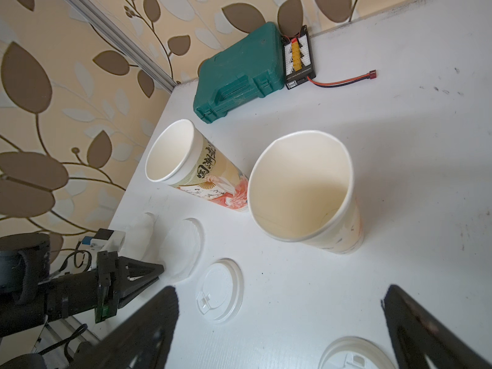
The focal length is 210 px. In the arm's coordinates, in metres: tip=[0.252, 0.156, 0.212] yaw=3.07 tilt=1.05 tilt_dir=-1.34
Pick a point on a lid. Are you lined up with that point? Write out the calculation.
Lid: at (220, 287)
Going straight down, the gripper lands at: (355, 303)
Gap right in the image ≈ -0.207 m
Gap up in the image ≈ 0.020 m
Image right, in the arm's axes = (cos(yaw), sin(yaw)) = (cos(3.07), sin(3.07)) = (-0.997, 0.072)
Image up, in the arm's axes = (-sin(yaw), cos(yaw)) = (-0.072, -0.997)
Move = gap right * image right + gap up * image up = -0.207 * (-0.997, 0.072) + 0.020 * (-0.072, -0.997) = (0.205, -0.035) m
New position = tip + move = (0.252, 0.156) + (0.205, -0.035) = (0.457, 0.121) m
Distance to move = sqrt(0.205^2 + (-0.035)^2) = 0.208 m
Lined up (within 0.02 m)? 0.208 >= 0.02, so no
